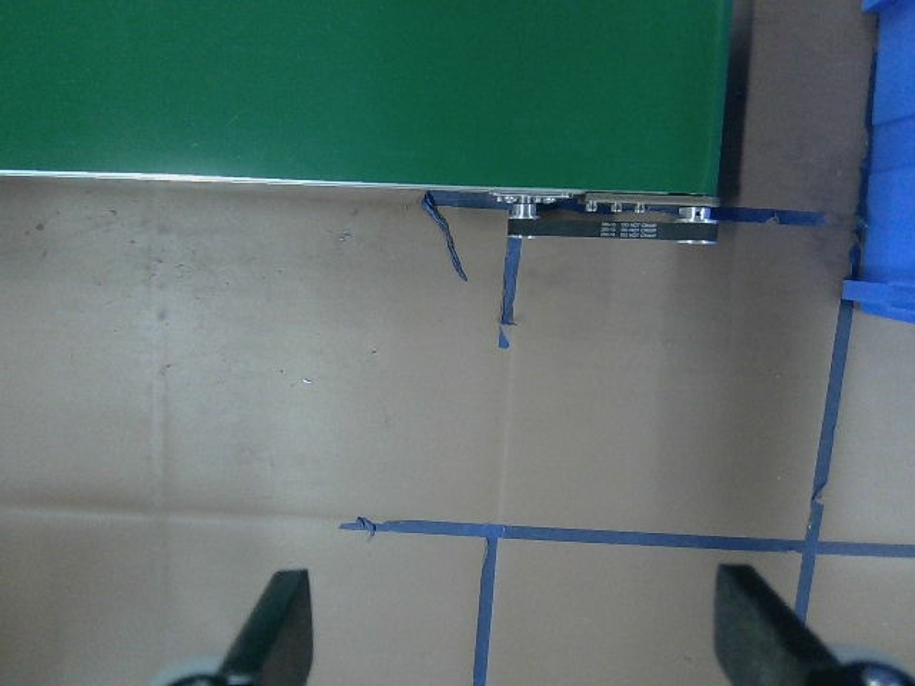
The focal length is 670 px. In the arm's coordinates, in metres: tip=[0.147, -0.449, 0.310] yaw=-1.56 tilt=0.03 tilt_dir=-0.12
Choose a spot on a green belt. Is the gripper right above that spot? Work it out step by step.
Green belt: at (359, 86)
Spot straight below the gripper: (477, 386)
Error right in the picture ≈ -0.065 m
Error up in the picture ≈ 0.188 m
Picture right, in the arm's axes = (cos(yaw), sin(yaw)) = (cos(-1.56), sin(-1.56)) = (0.011, -1.000)
Picture up, in the arm's axes = (-sin(yaw), cos(yaw)) = (1.000, 0.011)
Move = error right × picture right + error up × picture up = -0.065 × (0.011, -1.000) + 0.188 × (1.000, 0.011) = (0.187, 0.067) m
Target = tip + move = (0.147, -0.449) + (0.187, 0.067) = (0.334, -0.382) m
Distance to move = √(0.187² + 0.067²) = 0.199 m
Lined up (within 0.02 m)? 0.199 ≥ 0.02, so no
